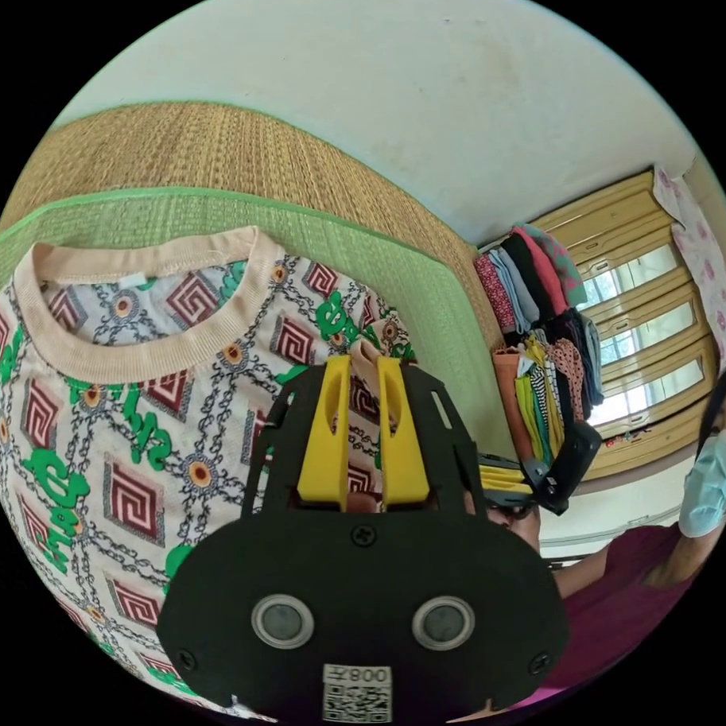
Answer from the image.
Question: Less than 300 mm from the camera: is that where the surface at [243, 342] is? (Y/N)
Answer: Y

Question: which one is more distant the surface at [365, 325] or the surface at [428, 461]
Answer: the surface at [365, 325]

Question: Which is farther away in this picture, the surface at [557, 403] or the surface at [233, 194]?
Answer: the surface at [557, 403]

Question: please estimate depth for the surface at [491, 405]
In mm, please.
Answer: 466 mm

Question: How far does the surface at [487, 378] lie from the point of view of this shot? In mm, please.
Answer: 486 mm

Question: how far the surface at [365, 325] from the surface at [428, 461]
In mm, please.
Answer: 186 mm

